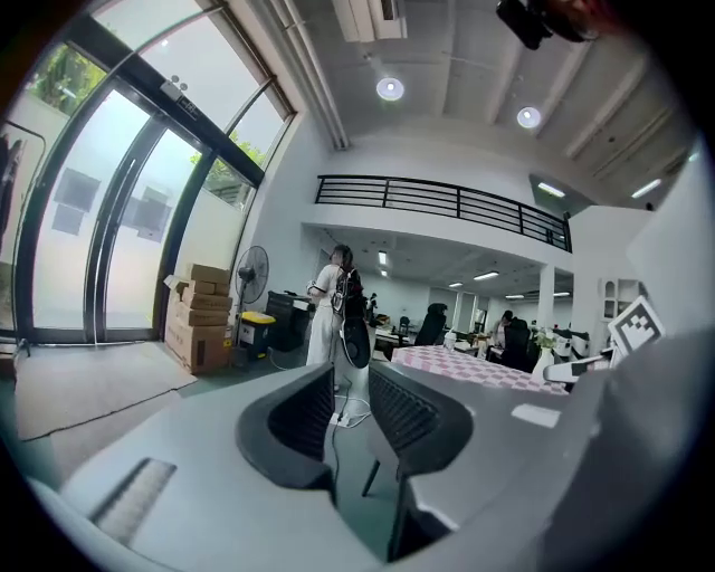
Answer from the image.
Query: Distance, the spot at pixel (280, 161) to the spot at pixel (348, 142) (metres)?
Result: 2.3
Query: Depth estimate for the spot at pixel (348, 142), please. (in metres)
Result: 3.7
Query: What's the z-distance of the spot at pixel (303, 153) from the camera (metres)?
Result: 2.9
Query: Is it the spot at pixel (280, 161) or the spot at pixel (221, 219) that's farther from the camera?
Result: spot at pixel (280, 161)
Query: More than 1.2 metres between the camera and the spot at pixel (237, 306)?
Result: Yes.
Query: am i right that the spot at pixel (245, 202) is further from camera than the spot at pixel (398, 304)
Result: No.
